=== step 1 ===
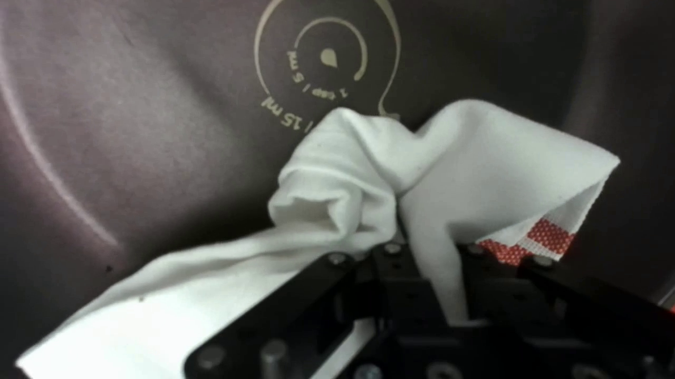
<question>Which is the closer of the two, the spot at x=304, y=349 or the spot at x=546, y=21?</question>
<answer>the spot at x=304, y=349</answer>
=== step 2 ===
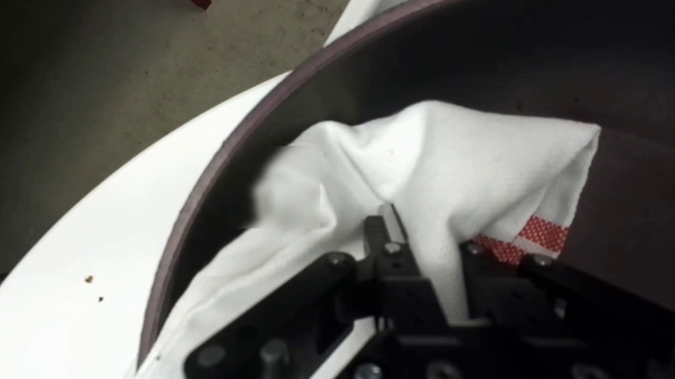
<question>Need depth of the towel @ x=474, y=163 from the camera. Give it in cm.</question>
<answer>14.7 cm</answer>
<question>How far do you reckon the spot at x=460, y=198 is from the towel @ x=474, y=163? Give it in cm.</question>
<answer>1.7 cm</answer>
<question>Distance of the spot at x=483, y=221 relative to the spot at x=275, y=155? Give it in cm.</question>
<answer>9.0 cm</answer>
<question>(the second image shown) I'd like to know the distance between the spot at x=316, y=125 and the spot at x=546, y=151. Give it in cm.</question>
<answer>9.4 cm</answer>
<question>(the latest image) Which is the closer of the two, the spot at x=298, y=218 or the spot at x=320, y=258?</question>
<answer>the spot at x=320, y=258</answer>
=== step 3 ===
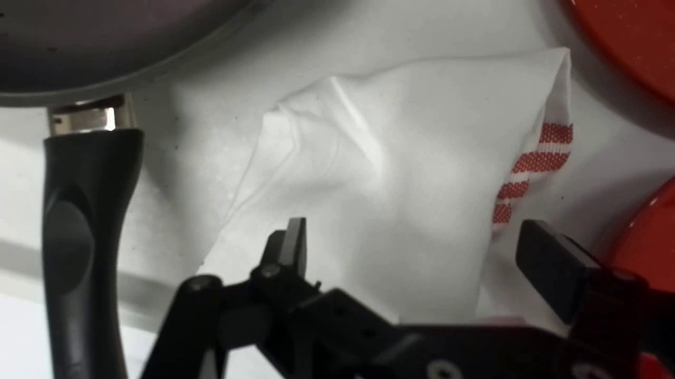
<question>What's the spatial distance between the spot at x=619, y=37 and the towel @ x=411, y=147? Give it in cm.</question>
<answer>11.3 cm</answer>
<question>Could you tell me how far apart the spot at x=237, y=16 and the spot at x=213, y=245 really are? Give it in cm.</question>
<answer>12.3 cm</answer>
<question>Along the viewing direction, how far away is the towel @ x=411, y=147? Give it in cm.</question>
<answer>20.2 cm</answer>
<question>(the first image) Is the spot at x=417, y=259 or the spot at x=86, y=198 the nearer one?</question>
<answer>the spot at x=417, y=259</answer>
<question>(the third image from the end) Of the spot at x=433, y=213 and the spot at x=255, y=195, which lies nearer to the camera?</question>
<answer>the spot at x=433, y=213</answer>
